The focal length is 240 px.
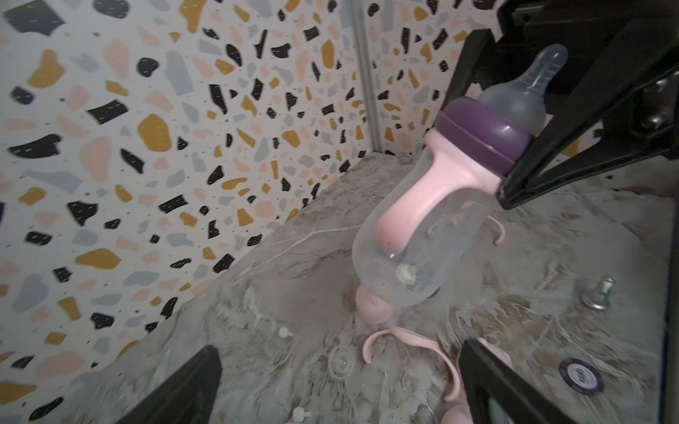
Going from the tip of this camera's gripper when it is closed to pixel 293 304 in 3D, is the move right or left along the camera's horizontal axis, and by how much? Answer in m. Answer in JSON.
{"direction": "left", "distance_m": 0.087}

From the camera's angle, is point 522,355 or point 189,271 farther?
point 189,271

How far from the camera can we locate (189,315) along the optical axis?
0.538 metres

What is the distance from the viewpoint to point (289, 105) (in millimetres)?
634

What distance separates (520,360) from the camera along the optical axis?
0.327 meters

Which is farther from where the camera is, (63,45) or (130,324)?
(130,324)

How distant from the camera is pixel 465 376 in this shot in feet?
0.294

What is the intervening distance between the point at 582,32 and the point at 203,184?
601 millimetres

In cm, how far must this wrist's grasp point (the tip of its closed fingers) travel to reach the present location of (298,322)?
39.2

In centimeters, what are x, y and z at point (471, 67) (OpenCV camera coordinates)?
(9.2, -9.8, 16.1)

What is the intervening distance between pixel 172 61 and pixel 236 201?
0.290 metres

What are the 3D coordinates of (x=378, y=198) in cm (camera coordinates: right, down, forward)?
(12.4, -6.1, 68.6)

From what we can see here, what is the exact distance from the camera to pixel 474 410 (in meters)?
0.083

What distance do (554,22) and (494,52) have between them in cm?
3.4

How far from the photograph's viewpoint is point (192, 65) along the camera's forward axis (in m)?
0.464

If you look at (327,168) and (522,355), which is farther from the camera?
(327,168)

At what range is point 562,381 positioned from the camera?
0.990ft

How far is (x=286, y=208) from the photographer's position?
72.7cm

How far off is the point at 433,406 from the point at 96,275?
2.017 ft

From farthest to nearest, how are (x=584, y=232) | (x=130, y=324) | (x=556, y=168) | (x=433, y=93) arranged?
(x=433, y=93)
(x=130, y=324)
(x=584, y=232)
(x=556, y=168)

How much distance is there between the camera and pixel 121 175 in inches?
17.27

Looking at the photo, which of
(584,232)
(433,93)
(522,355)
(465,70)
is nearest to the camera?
(465,70)

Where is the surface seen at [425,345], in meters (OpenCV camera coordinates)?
(0.120, 0.156, 0.317)

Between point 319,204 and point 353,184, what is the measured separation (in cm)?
13.3

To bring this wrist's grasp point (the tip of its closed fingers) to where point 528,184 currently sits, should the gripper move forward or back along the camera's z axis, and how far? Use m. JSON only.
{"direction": "forward", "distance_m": 0.031}

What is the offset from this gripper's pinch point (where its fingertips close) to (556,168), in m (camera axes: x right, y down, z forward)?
(0.116, -0.077, 0.029)

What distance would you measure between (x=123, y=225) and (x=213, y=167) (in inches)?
7.82
